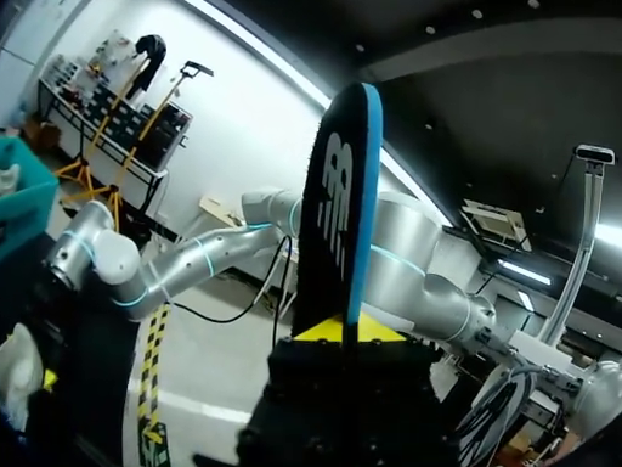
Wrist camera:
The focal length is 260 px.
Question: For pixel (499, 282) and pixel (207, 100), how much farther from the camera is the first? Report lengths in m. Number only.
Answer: 1.79

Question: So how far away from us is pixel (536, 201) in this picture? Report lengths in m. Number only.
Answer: 2.36

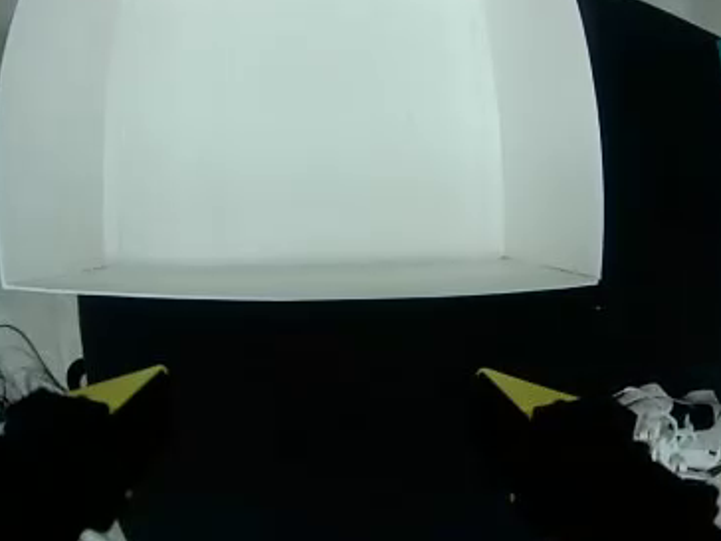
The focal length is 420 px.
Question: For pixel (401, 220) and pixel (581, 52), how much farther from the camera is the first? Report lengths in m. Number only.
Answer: 0.14

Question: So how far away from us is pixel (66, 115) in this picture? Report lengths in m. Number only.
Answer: 0.25

